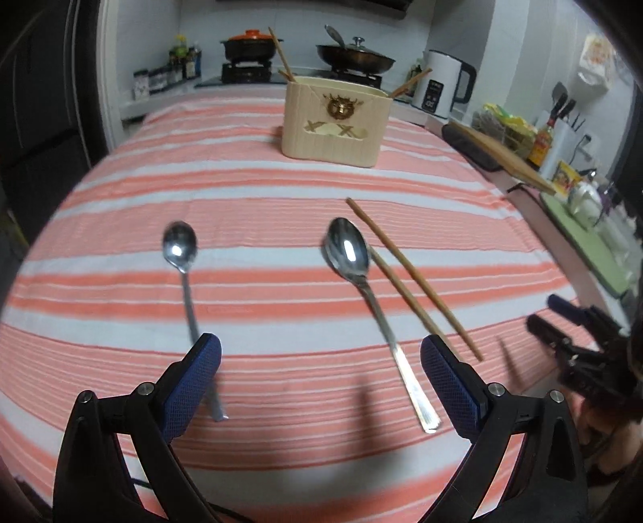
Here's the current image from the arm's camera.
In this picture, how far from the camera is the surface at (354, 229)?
22.8 cm
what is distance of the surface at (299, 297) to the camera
20.0 cm
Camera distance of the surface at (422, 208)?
32.0 cm
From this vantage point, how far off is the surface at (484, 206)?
36.9 cm
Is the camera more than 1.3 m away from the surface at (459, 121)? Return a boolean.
false
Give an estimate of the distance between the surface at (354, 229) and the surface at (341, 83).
33.4 cm
